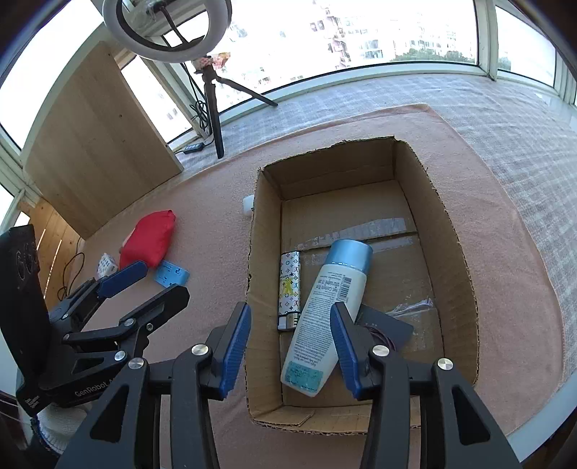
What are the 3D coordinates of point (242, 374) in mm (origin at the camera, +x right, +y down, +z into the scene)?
(-50, 131, 205)

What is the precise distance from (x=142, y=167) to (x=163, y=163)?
0.191ft

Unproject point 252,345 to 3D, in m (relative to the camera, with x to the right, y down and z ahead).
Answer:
(-0.029, 0.074, 0.159)

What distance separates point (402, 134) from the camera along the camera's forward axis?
278 mm

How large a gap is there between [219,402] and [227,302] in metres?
0.120

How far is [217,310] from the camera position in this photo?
249 millimetres

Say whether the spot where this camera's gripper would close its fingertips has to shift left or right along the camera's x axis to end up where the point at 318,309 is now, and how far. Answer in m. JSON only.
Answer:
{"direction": "right", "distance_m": 0.023}

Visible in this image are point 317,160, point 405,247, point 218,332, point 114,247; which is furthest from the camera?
point 114,247

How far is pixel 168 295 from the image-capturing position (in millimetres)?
136

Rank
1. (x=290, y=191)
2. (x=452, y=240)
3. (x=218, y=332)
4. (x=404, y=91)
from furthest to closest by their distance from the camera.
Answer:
(x=404, y=91) > (x=290, y=191) > (x=452, y=240) > (x=218, y=332)

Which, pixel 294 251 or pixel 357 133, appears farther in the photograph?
pixel 357 133

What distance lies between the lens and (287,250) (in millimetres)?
247

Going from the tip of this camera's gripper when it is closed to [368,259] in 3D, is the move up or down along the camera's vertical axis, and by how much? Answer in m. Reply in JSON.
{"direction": "up", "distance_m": 0.029}

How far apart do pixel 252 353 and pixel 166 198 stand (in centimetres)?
39.3

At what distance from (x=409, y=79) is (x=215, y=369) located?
624 millimetres

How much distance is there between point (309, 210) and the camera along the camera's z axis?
26.2 cm

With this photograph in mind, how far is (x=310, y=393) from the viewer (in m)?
0.148

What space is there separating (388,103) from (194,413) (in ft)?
1.596

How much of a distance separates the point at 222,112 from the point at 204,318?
1.657 feet

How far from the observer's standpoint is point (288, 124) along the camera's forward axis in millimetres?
386

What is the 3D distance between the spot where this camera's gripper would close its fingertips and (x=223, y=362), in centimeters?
6.5

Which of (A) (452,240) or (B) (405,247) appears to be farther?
(B) (405,247)

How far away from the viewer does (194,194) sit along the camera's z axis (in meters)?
0.373

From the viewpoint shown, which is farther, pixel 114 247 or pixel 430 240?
pixel 114 247

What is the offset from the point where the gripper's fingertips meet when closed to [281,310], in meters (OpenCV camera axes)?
(-0.009, 0.023, 0.084)

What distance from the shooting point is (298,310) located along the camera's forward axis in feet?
0.678

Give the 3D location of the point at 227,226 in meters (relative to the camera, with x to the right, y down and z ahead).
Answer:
(-0.088, -0.034, 0.305)
